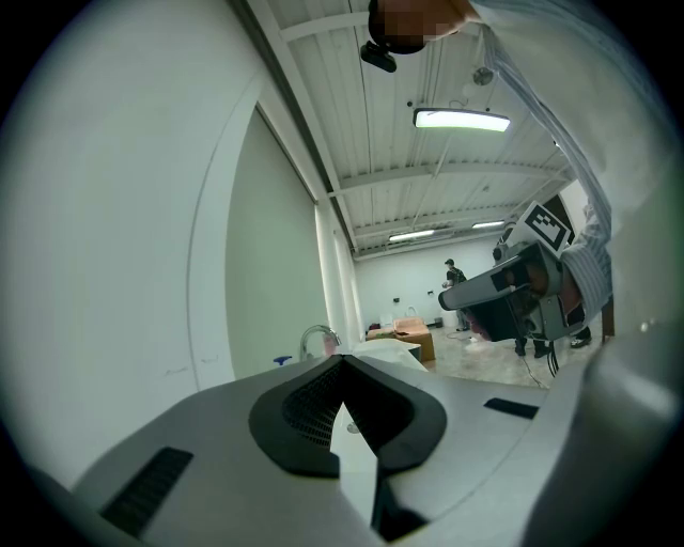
<question>I need to know if the surface at 279,264 is closer than 700 mm to the camera.</question>
<answer>No.</answer>
<question>Is the separation between the surface at 421,261 and the camera under 2000 mm?</question>
<answer>No.</answer>
<question>Camera-to-surface at 410,259 range, in mm? Number only.</question>
<answer>4493</answer>
<question>Depth reading at the surface at 457,339, in mm? Number only.</question>
<answer>2811</answer>
<question>What depth would a depth sensor at the camera report for the surface at 236,342, in mm? Number only.</question>
<answer>498</answer>
<question>distance camera the surface at 289,236
(in mm) Number only.</question>
<answer>1158</answer>
<question>what is distance of the surface at 246,193 to the camera
(in mm) Number only.</question>
<answer>700</answer>
